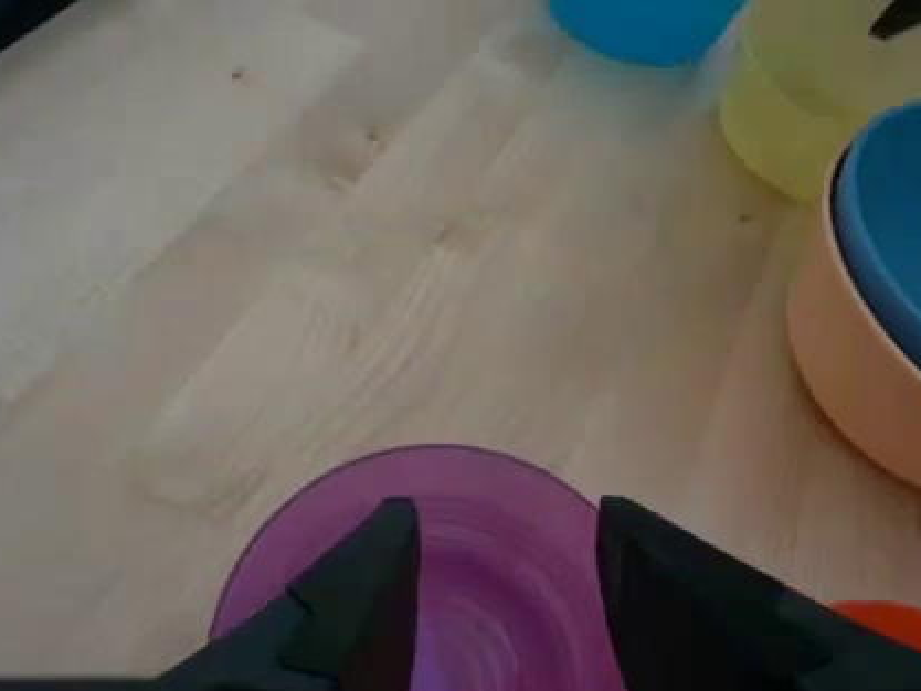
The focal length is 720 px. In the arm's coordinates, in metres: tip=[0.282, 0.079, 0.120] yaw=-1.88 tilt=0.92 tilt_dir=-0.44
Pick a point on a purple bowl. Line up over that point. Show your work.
Purple bowl: at (467, 643)
Going straight down, the gripper lands at: (416, 688)
Offset right in the image ≈ 0.016 m
Offset up in the image ≈ 0.013 m
Image right, in the arm's axes = (cos(yaw), sin(yaw)) = (cos(-1.88), sin(-1.88)) = (-0.304, -0.953)
Image up, in the arm's axes = (-sin(yaw), cos(yaw)) = (0.953, -0.304)
Move = offset right · image right + offset up · image up = 0.016 · (-0.304, -0.953) + 0.013 · (0.953, -0.304) = (0.008, -0.019) m
Goal = tip + move = (0.282, 0.079) + (0.008, -0.019) = (0.290, 0.060) m
Distance to move = √(0.008² + (-0.019)²) = 0.021 m
Already lined up (within 0.02 m)? 0.021 ≥ 0.02, so no
